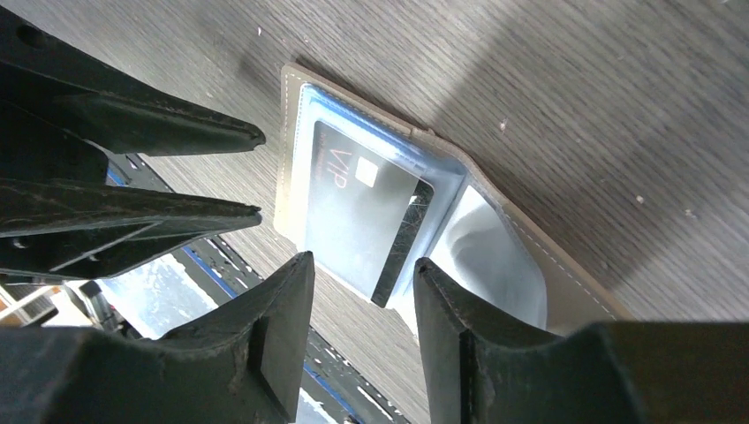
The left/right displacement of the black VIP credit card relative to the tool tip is 3mm to the right.
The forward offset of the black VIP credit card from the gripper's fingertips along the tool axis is 25mm.
